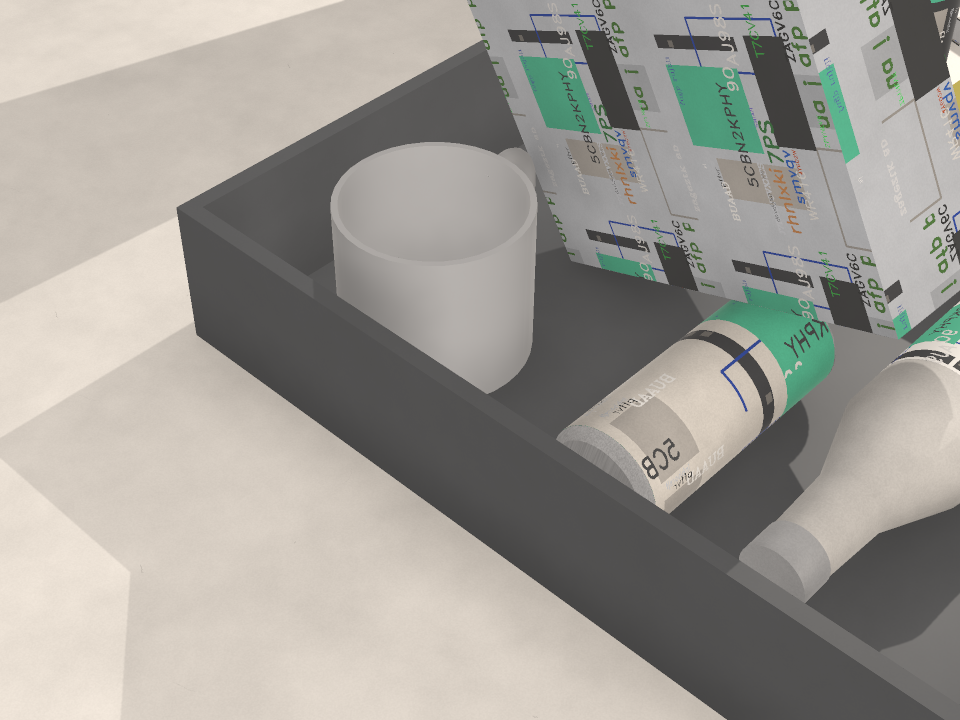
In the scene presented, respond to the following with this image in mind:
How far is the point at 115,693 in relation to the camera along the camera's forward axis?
0.58 metres

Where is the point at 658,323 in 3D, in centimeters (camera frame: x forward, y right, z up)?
(73.6, 8.5, 1.7)

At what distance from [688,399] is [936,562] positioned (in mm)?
121

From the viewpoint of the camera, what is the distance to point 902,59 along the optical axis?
1.857 feet

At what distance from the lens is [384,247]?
2.407 feet

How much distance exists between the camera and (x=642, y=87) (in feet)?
2.09

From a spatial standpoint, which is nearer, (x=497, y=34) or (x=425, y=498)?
(x=425, y=498)

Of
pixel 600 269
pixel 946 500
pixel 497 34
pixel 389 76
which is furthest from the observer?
pixel 389 76

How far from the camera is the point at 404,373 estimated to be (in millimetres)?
615

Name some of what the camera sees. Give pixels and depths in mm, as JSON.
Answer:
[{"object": "mug", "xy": [443, 224], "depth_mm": 735}]

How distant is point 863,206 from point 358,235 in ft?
0.80

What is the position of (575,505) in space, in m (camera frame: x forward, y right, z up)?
(0.575, 0.035, -0.054)

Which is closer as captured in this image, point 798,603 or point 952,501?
point 798,603

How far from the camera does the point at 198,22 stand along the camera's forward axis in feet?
3.10

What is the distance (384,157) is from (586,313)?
0.406 ft

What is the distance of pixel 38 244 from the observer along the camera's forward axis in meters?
0.78

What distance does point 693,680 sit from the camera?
57.8 cm

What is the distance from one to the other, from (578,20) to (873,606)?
0.27 meters
